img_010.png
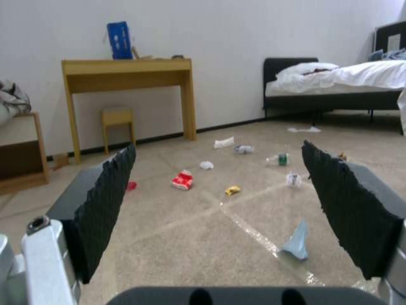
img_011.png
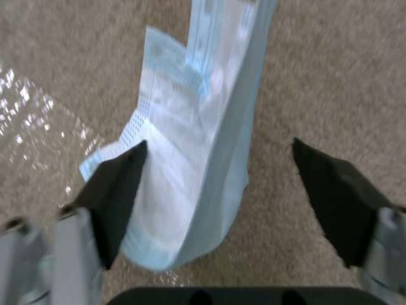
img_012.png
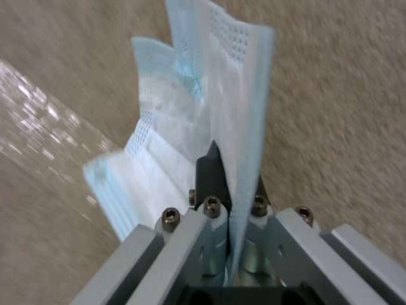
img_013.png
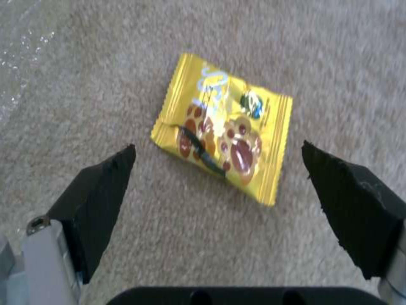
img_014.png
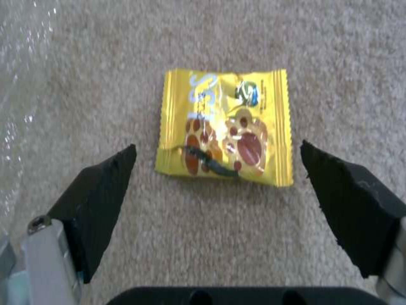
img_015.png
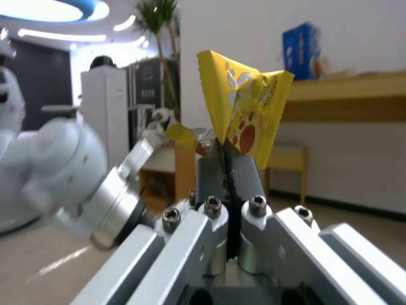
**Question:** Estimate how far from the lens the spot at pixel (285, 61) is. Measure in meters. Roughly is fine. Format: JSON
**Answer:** {"result_m": 1.6}

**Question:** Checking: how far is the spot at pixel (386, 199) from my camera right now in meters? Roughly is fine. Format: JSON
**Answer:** {"result_m": 1.6}

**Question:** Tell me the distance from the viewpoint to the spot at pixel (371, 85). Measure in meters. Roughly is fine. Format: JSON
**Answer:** {"result_m": 1.3}

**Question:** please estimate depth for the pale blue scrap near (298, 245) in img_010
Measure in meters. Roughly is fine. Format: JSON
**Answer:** {"result_m": 0.7}

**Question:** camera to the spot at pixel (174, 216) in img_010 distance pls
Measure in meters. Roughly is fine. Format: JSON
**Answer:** {"result_m": 1.0}

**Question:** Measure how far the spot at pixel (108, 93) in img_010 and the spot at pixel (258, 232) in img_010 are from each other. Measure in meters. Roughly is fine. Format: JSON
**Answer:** {"result_m": 2.4}

